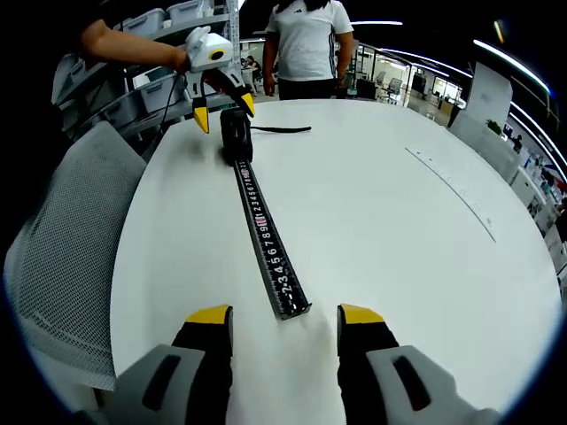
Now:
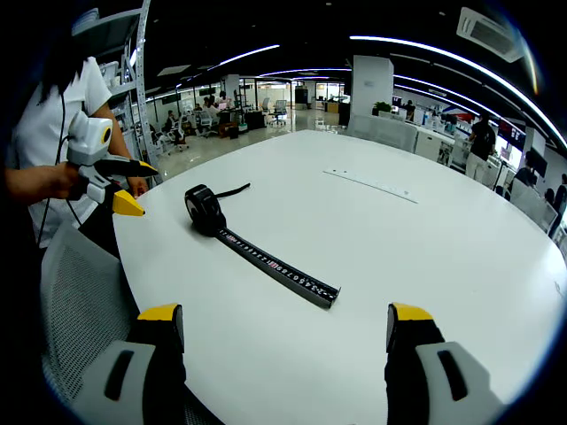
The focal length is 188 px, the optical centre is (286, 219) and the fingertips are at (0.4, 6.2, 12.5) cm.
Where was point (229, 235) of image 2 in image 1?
[245, 169]
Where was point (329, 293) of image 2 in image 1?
[294, 300]
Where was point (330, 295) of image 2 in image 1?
[294, 303]
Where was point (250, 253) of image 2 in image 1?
[248, 196]
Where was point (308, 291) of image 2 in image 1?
[270, 281]
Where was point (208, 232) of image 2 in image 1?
[229, 159]
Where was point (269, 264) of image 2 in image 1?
[257, 218]
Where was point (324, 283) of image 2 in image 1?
[298, 282]
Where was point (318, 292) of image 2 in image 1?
[282, 289]
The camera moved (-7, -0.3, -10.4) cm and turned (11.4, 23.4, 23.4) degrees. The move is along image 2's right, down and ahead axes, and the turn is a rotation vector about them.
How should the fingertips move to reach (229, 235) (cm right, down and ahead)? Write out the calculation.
Same point in image 1: (245, 169)
Lens distortion: small
With the camera's turn undone = (245, 169) rotated by (-11.4, -23.4, -23.4) degrees = (142, 242)
Disparity in x = 142 - 229 = -87 px
Pixels from centre = 142 - 286 = -144 px
Depth = (focal length * move right - pixels from centre * move ahead) / disparity = (188 * (-7) - (-144) * (-10.4)) / (-87) = (-1316 - 1497.6) / (-87) = -2813.6 / (-87) = 32.3 cm
Right of the camera ~ -10.3 cm
Down from the camera ~ 3.0 cm
Offset = (right, down, depth) - fingertips = (-10.3, 3.0, 32.3) - (0.4, 6.2, 12.5) = (-10.7, -3.2, 19.8) cm
Between the fingers? no
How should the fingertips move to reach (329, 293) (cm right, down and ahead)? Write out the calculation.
Same point in image 1: (294, 300)
Lens distortion: small
With the camera's turn undone = (294, 300) rotated by (-11.4, -23.4, -23.4) degrees = (259, 357)
Disparity in x = 259 - 329 = -70 px
Pixels from centre = 259 - 286 = -27 px
Depth = (focal length * move right - pixels from centre * move ahead) / disparity = (188 * (-7) - (-27) * (-10.4)) / (-70) = (-1316 - 280.8) / (-70) = -1596.8 / (-70) = 22.8 cm
Right of the camera ~ 5.6 cm
Down from the camera ~ 9.8 cm
Offset = (right, down, depth) - fingertips = (5.6, 9.8, 22.8) - (0.4, 6.2, 12.5) = (5.2, 3.6, 10.3) cm
Between the fingers? no
